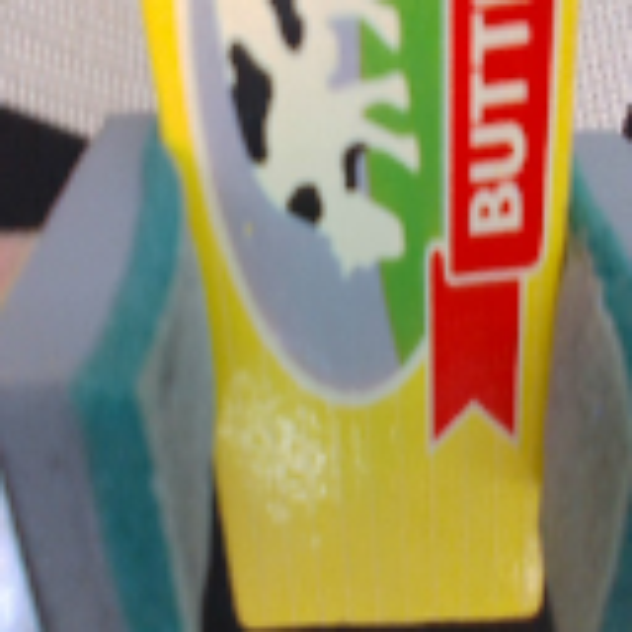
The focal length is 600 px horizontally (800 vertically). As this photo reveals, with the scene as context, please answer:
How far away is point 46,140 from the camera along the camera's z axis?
171mm

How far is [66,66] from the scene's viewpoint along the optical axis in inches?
6.58

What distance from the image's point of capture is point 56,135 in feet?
0.559

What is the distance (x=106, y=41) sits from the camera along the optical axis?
0.166 meters

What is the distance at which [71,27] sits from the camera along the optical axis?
0.165 m

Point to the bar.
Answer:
(372,323)
